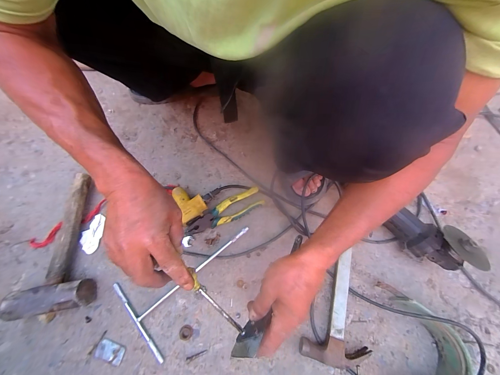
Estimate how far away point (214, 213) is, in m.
0.482
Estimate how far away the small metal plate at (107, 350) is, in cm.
40.6
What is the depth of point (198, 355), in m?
0.403
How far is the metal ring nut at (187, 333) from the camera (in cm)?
41.6
